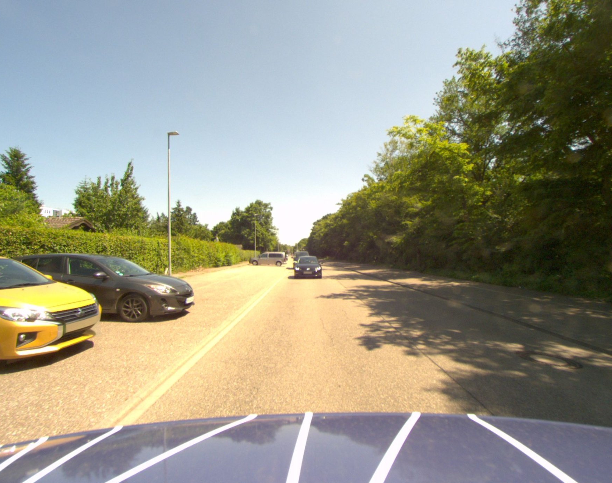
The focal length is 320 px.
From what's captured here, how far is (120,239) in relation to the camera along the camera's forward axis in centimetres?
1534

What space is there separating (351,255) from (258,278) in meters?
45.1

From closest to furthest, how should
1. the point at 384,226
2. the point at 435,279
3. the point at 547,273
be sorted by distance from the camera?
the point at 547,273
the point at 435,279
the point at 384,226

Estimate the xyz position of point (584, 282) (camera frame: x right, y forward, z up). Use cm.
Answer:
(1115, 1247, -165)

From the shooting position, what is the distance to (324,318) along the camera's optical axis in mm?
8622

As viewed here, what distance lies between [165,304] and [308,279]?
41.9 feet

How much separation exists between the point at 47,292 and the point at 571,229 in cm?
1382

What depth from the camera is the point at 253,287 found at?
15.5 meters

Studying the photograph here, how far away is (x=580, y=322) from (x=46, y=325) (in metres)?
11.3

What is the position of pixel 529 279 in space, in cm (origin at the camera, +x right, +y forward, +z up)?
(1112, 1556, -190)

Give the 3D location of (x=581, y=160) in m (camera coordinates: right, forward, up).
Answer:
(9.68, 11.14, 2.82)

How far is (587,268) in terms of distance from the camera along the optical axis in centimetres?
1260

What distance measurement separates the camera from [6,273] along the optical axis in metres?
5.26

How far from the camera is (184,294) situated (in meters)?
7.66

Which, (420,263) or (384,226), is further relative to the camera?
(384,226)

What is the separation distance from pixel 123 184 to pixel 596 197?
74.0 ft

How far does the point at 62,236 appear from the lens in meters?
11.6

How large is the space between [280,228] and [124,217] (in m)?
60.6

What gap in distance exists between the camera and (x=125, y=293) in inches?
266

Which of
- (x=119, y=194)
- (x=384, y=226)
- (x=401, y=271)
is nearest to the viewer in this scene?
(x=119, y=194)

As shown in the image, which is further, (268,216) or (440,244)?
(268,216)

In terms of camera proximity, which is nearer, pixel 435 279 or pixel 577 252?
pixel 577 252

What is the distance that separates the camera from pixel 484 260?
1885 cm
